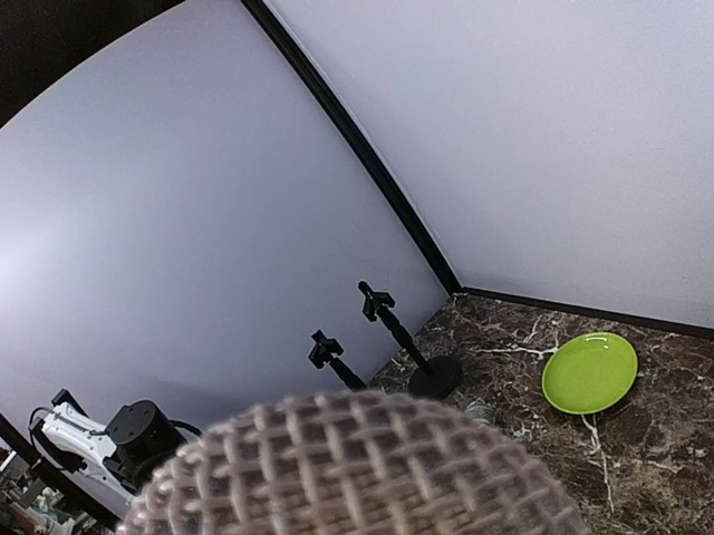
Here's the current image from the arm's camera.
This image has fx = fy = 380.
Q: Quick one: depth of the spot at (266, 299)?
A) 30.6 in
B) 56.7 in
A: A
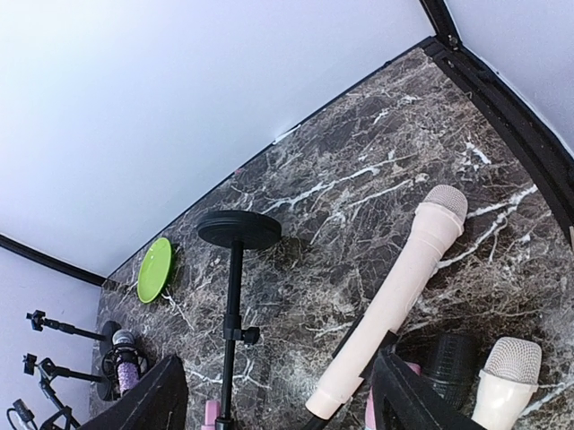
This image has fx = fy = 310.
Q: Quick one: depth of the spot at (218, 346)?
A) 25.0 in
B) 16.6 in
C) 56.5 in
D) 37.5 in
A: B
